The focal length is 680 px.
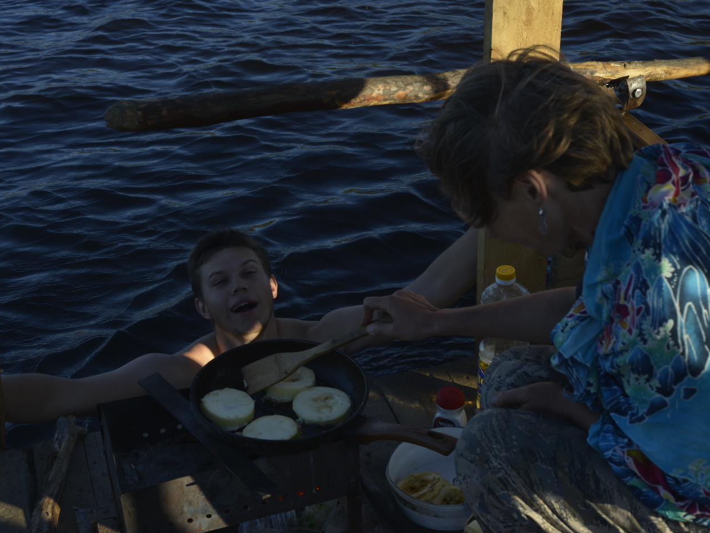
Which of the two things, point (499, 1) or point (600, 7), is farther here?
point (600, 7)

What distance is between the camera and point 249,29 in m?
9.94

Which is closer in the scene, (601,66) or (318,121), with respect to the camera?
(601,66)

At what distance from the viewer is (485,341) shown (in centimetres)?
312

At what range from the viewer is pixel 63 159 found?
6.81 meters

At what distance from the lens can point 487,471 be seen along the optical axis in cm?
178

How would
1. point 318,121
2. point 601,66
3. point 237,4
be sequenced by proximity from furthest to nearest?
point 237,4
point 318,121
point 601,66

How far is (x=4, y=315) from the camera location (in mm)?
4968

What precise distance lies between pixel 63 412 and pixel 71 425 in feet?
1.25

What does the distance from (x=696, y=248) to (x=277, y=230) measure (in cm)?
453

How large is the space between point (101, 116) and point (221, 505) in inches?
257

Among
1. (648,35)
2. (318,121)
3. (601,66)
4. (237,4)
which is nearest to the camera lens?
(601,66)

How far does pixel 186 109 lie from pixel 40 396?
4.64ft

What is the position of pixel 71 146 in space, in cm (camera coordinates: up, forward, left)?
(124, 706, 292)

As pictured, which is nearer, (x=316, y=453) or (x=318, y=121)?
(x=316, y=453)

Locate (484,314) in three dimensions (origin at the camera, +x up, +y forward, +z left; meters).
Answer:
(-0.16, 2.29, -0.44)

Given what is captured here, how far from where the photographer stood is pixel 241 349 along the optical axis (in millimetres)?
2600

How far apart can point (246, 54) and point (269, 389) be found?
719cm

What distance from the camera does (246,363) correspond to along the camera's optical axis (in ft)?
8.71

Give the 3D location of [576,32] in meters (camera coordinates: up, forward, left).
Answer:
(3.20, 9.20, -3.04)

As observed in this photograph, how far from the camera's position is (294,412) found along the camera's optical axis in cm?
245

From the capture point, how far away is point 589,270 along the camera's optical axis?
1.60 meters

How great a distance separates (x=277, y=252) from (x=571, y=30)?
6.17 m
